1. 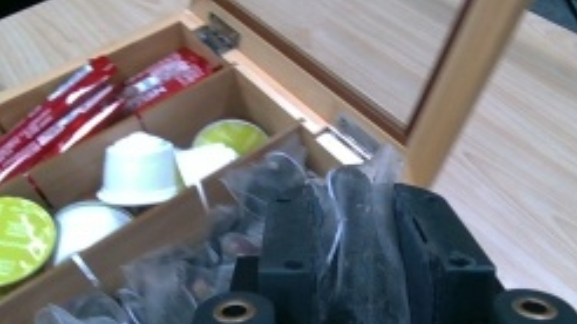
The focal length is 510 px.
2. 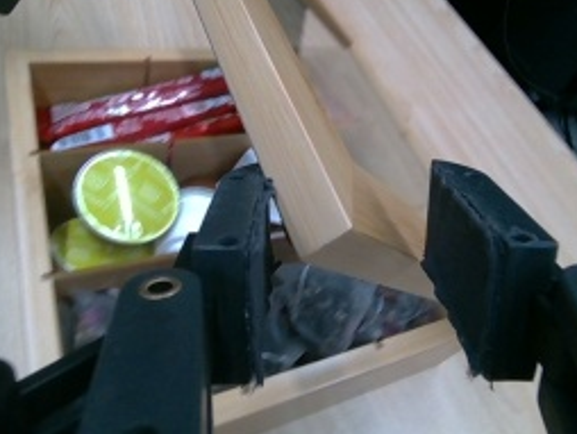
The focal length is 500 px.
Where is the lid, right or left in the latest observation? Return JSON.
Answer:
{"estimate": "left"}
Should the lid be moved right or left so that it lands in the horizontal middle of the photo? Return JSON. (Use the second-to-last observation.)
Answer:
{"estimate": "left"}
